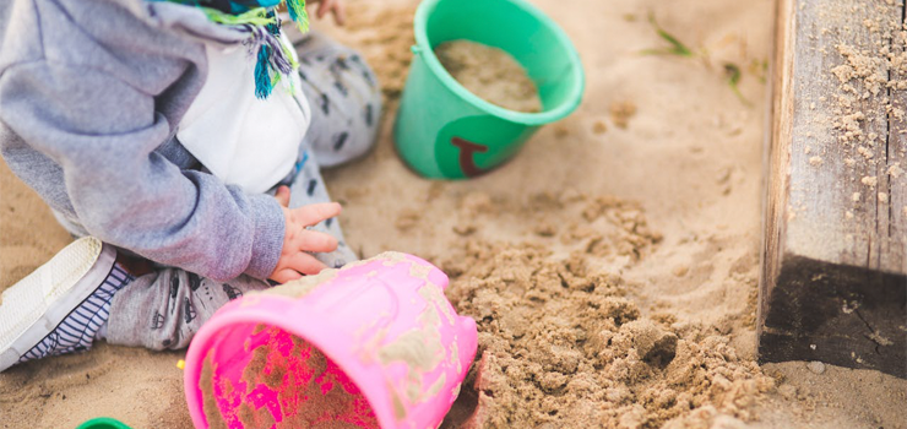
Operator: Give the 3D distance separating point x=905, y=120 and the white shirt at x=244, y=123. Measure in millimeters.
Robot: 617 mm
Operator: What distance is the white shirt at x=244, y=123 from the camera at in millimeters?
Robot: 973 mm
Operator: Checking: how far is point x=200, y=244 from my camera right now in millimeters?
Robot: 895 mm
Operator: Give me the depth of point x=77, y=75. Measure in millimeters.
Robot: 795 mm
Operator: So how far is point x=200, y=244 from point x=863, y=54 in millimeters?
Robot: 646 mm
Operator: Along the viewing direction, how far away is point x=863, y=54 in millimeters?
Robot: 953 mm
Operator: Give me the range from the camera to point x=905, y=120. Measure in millimeters.
Robot: 908 mm
